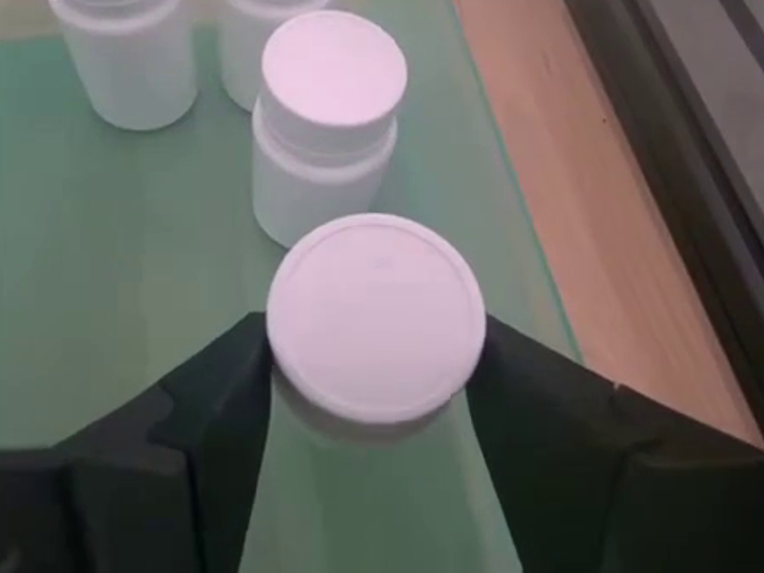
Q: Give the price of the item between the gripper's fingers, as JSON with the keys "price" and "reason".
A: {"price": null, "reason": "The photo doesn't show what it costs."}
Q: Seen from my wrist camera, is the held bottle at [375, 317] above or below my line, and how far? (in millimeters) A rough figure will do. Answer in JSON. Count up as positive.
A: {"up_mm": 14}
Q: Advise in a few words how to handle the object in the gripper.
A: Grip it gently and keep it upright.
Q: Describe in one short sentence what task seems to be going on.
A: A gripper seems to be picking up or placing a white bottle near other similar bottles.
